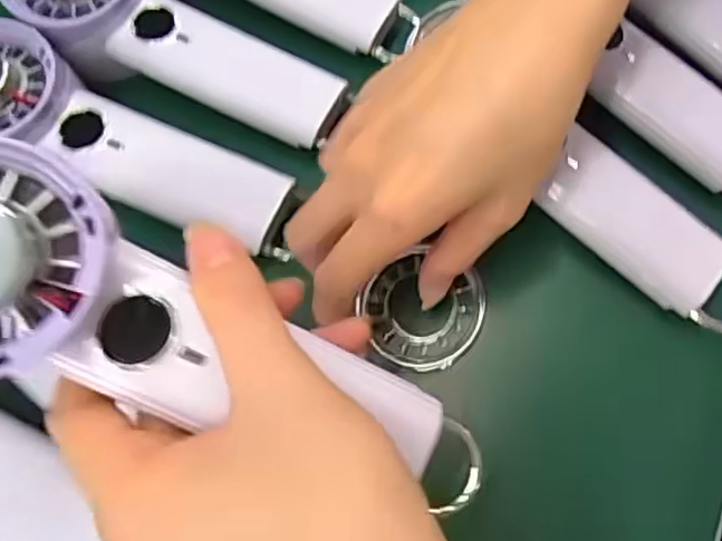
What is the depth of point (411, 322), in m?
0.303
